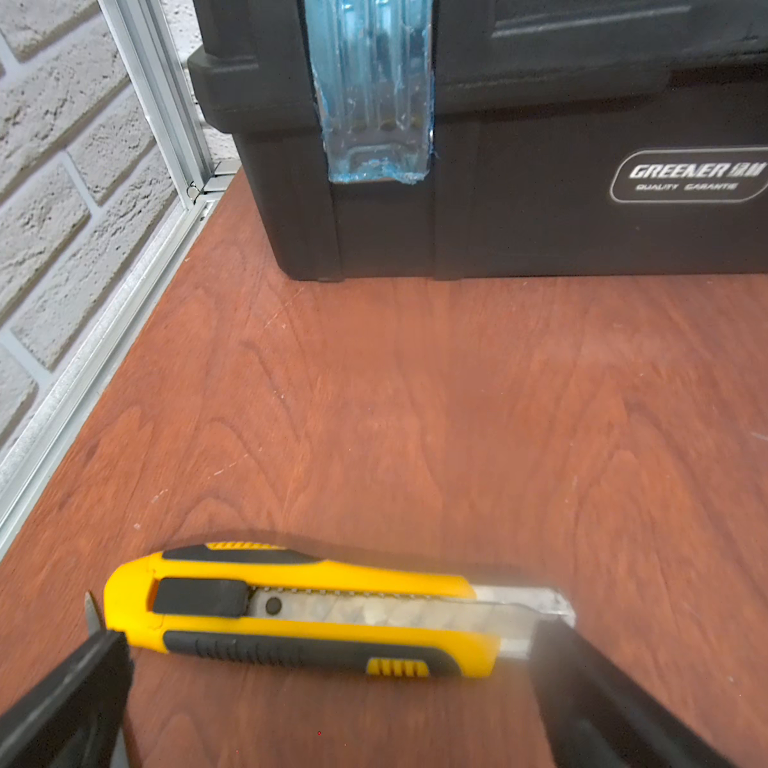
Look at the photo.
| finger-to-yellow utility knife at pixel (315,608) gap | 50 mm |
| gripper advance to level with the black toolbox at pixel (594,166) | 142 mm |
| the black toolbox at pixel (594,166) lateral side vs the fingertips | right |
